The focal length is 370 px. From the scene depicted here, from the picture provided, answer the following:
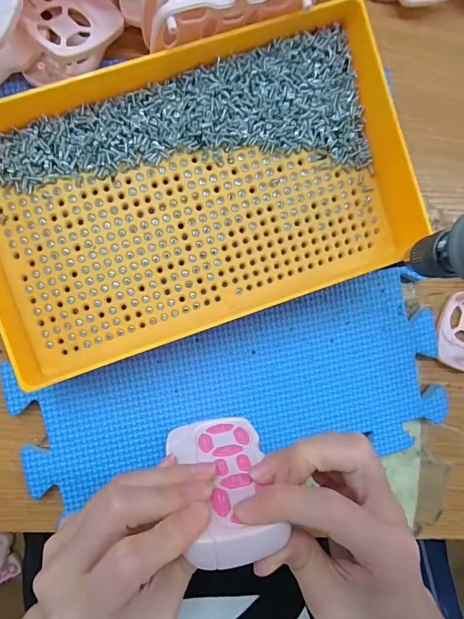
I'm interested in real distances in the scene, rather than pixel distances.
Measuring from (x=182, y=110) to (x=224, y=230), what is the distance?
0.073 m

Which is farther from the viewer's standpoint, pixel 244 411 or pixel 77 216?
pixel 244 411

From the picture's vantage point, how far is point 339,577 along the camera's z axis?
6.97 inches

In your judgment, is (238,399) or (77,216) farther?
(238,399)

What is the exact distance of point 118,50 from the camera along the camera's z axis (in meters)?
0.236

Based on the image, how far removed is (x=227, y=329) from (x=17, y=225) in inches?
5.61

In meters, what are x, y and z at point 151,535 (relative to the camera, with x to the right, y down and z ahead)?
(-0.033, 0.092, 0.143)

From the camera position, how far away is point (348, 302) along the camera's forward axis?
0.260m

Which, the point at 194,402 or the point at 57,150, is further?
the point at 194,402

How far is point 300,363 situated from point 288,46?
0.190 m

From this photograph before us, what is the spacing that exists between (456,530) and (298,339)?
0.192m

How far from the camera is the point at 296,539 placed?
177mm

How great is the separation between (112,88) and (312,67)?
0.383 ft

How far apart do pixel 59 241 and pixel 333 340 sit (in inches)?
7.36

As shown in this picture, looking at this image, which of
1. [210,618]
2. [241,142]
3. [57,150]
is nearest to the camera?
[57,150]

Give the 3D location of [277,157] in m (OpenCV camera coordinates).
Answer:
(0.026, -0.093, 0.238)

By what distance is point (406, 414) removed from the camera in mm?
269

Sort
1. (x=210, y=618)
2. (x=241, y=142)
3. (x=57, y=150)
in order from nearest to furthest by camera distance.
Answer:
(x=57, y=150), (x=241, y=142), (x=210, y=618)

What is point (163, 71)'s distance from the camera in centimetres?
21.2

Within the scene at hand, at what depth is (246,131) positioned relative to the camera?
0.230 m

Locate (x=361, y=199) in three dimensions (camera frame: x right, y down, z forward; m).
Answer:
(0.081, -0.070, 0.251)

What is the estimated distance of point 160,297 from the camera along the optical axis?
0.223 meters

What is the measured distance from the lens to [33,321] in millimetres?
208
